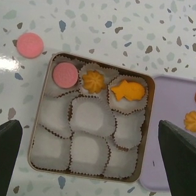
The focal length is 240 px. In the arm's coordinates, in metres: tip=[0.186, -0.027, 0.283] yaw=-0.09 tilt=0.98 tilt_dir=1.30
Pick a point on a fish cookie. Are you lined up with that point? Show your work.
Fish cookie: pixel (127, 91)
Spot straight below the gripper: (54, 115)
Offset right in the image ≈ 0.129 m
Offset up in the image ≈ 0.045 m
Image right, in the arm's axes = (cos(yaw), sin(yaw)) = (cos(-0.09), sin(-0.09)) = (0.996, -0.090)
Image up, in the arm's axes = (-sin(yaw), cos(yaw)) = (0.090, 0.996)
Move = offset right × image right + offset up × image up = 0.129 × (0.996, -0.090) + 0.045 × (0.090, 0.996) = (0.133, 0.033) m
New position = tip + move = (0.186, -0.027) + (0.133, 0.033) = (0.319, 0.006) m
Length of the move = √(0.133² + 0.033²) = 0.137 m
Lined up (within 0.02 m)? 0.137 ≥ 0.02, so no
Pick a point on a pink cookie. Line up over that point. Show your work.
Pink cookie: pixel (64, 74)
Spot straight below the gripper: (54, 115)
Offset right in the image ≈ 0.015 m
Offset up in the image ≈ 0.070 m
Image right, in the arm's axes = (cos(yaw), sin(yaw)) = (cos(-0.09), sin(-0.09)) = (0.996, -0.090)
Image up, in the arm's axes = (-sin(yaw), cos(yaw)) = (0.090, 0.996)
Move = offset right × image right + offset up × image up = 0.015 × (0.996, -0.090) + 0.070 × (0.090, 0.996) = (0.021, 0.068) m
New position = tip + move = (0.186, -0.027) + (0.021, 0.068) = (0.207, 0.041) m
Length of the move = √(0.021² + 0.068²) = 0.071 m
Lined up to begin with (within 0.02 m)? 0.071 ≥ 0.02, so no
